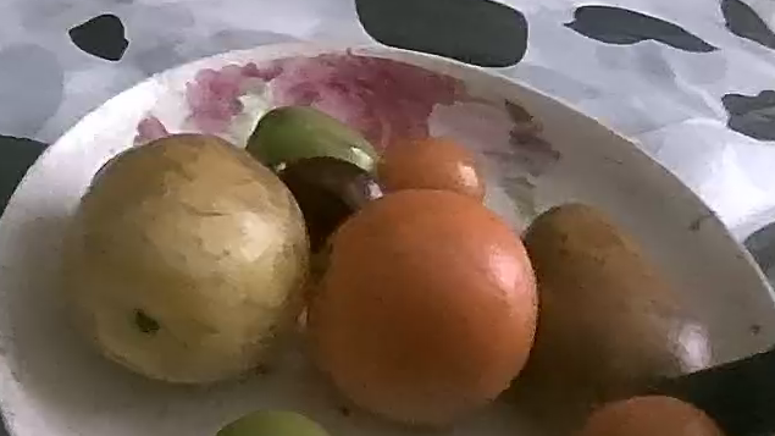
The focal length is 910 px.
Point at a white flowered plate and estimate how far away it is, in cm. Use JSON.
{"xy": [603, 156], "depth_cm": 26.7}
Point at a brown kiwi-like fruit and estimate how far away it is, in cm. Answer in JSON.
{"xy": [612, 303], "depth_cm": 20.1}
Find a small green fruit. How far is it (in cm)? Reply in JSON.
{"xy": [306, 138], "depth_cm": 24.4}
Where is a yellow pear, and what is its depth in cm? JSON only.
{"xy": [188, 257], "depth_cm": 17.5}
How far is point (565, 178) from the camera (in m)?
0.273
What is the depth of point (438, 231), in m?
0.189
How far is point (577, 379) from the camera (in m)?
0.199
